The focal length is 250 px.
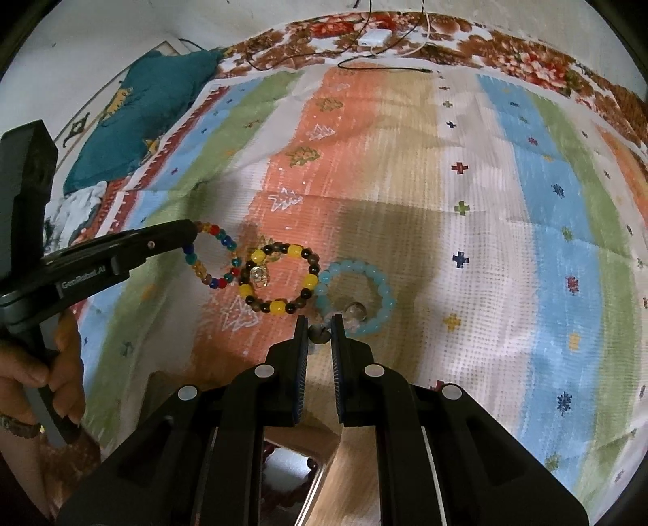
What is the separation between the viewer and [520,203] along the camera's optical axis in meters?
0.201

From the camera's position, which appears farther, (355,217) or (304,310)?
(355,217)

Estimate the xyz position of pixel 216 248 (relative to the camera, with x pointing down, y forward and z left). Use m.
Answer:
(-0.019, 0.268, 0.122)

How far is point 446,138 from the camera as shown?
0.271 m

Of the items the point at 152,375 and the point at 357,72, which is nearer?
the point at 152,375

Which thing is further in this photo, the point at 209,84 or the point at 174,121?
the point at 209,84

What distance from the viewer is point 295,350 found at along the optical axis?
0.095 metres

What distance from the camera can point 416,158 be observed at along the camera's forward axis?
259mm

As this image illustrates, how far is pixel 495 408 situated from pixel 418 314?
10.7cm

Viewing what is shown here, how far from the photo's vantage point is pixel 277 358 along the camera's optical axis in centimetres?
9.1

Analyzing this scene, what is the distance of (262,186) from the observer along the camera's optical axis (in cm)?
29.4

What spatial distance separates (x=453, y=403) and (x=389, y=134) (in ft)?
1.036

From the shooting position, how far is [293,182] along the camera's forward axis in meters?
0.284

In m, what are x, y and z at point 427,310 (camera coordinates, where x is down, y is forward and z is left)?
(0.037, 0.190, -0.086)

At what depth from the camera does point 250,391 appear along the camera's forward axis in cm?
6.9

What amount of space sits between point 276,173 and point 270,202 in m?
0.043

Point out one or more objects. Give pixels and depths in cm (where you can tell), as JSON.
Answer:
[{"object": "small dark bead", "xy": [319, 332], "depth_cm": 12.8}, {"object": "multicoloured bracelet", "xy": [213, 257]}, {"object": "pale blue bracelet", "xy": [357, 297]}, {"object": "striped cloth", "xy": [465, 251], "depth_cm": 20.1}, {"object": "yellow-and-brown bracelet", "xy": [280, 278]}]

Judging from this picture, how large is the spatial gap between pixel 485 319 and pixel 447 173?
163 mm
